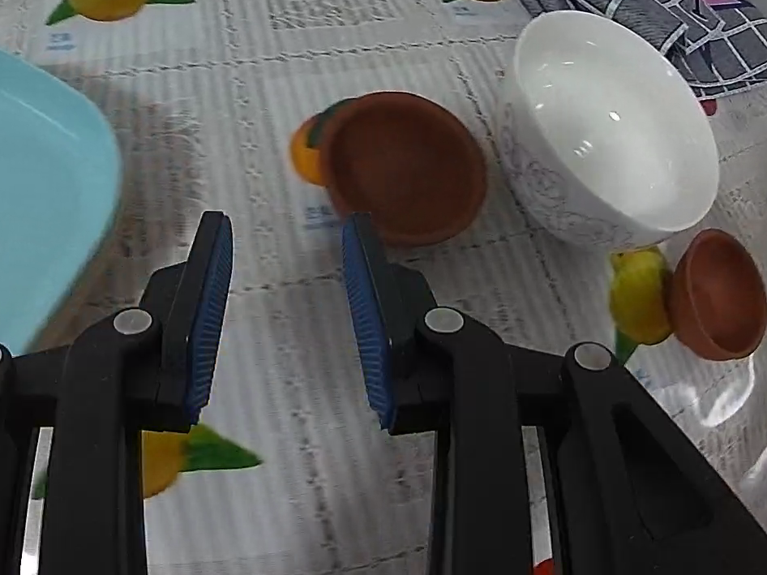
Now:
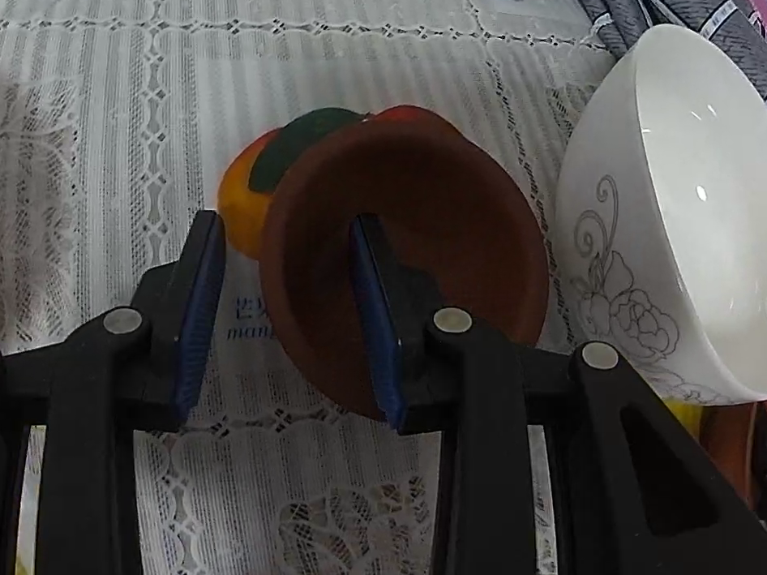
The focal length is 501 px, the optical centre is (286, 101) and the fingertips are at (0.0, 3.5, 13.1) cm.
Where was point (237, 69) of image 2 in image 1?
[290, 82]
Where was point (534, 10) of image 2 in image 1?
[487, 19]
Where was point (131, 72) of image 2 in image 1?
[225, 91]
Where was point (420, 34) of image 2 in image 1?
[403, 48]
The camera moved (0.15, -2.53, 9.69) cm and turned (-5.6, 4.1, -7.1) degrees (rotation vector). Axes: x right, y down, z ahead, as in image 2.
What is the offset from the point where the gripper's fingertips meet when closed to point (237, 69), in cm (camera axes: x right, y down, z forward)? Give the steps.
Same point in image 1: (290, 82)
Lens distortion: small
Without the rotation = (290, 82) rotated by (5.6, -4.1, 7.1) degrees = (259, 31)
Parallax in y = 31 - 69 = -38 px
Pixels from centre = 31 - 101 = -70 px
Depth = (focal length * move down - pixels from centre * move ahead) / parallax = (501 * (-2.53) - (-70) * 9.69) / (-38) = (-1267.53 - (-678.3)) / (-38) = -589.23 / (-38) = 15.5 cm
Right of the camera = (x - centre x) * depth / focal length = (237 - 286) * 15.5 / 501 = -1.5 cm
Down from the camera = (y - centre y) * depth / focal length = (69 - 101) * 15.5 / 501 = -1.0 cm
From the fingertips = (right, down, depth) - fingertips = (-1.5, -1.0, 15.5) - (0.0, 3.5, 13.1) = (-1.5, -4.5, 2.4) cm
Between the fingers? no
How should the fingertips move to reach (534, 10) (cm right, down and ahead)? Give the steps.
Same point in image 1: (487, 19)
Lens distortion: too large to triangulate
Depth ≈ 20.4 cm
Right of the camera ≈ 11.2 cm
Down from the camera ≈ -4.1 cm
From the fingertips = (right, down, depth) - fingertips = (11.2, -4.1, 20.4) - (0.0, 3.5, 13.1) = (11.2, -7.6, 7.3) cm
Between the fingers? no
